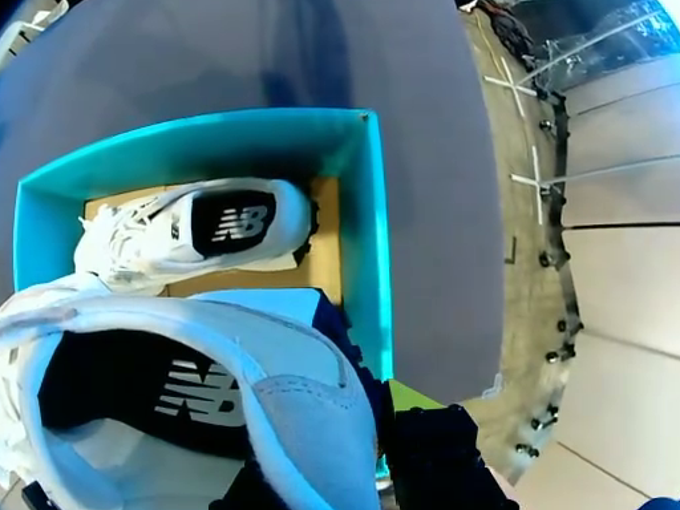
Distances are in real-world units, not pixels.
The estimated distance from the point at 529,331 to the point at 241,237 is 161.4 cm.
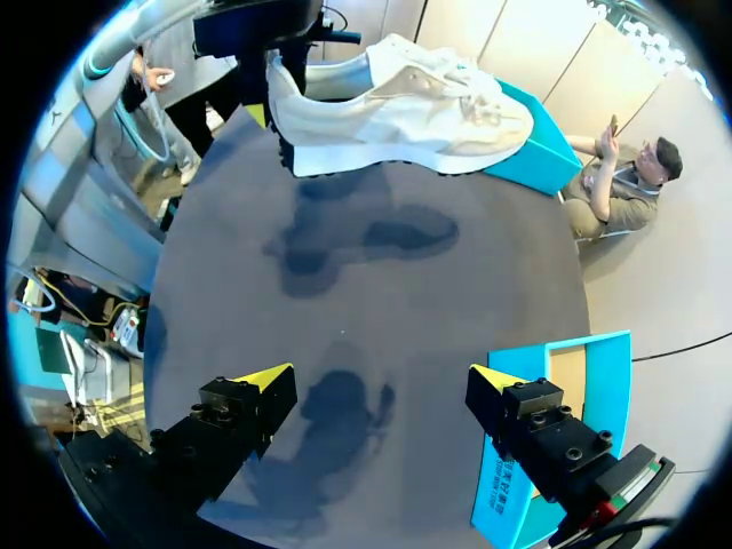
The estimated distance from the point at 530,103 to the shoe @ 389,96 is 79.3 cm.
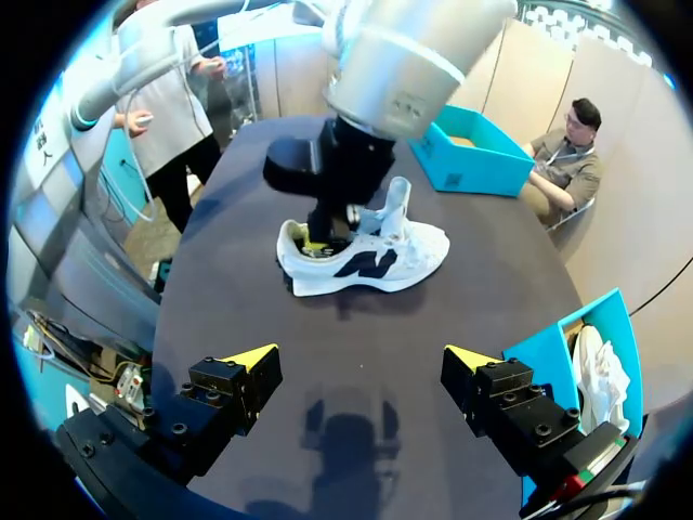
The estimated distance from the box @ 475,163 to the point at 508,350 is 42.6 cm.
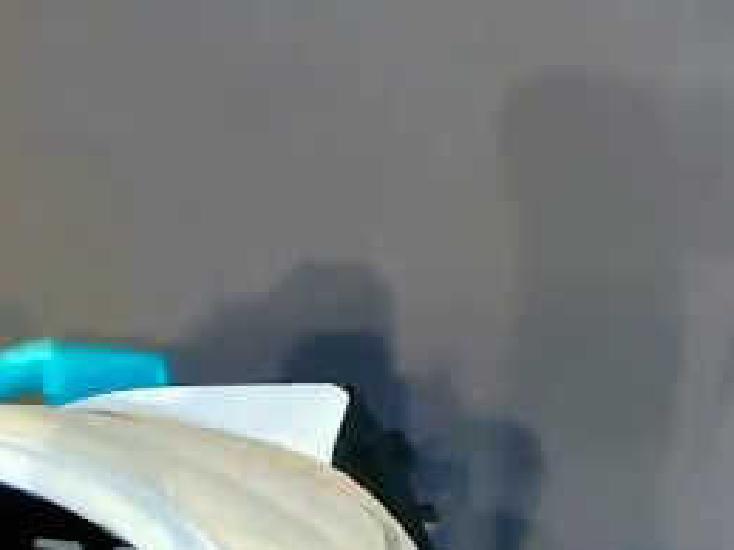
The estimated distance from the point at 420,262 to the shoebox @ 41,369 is 22.8 cm.
